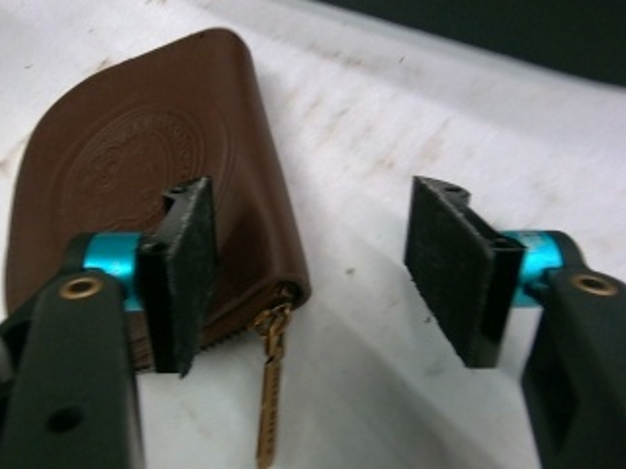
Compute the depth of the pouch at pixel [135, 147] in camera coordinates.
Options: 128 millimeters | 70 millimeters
128 millimeters
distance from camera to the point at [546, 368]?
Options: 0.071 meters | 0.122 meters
0.071 meters
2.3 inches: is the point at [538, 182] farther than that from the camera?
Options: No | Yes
Yes
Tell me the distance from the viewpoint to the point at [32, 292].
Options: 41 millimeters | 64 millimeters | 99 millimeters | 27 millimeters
99 millimeters
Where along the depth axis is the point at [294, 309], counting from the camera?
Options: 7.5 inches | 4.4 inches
4.4 inches
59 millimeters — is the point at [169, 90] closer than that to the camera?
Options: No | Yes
No
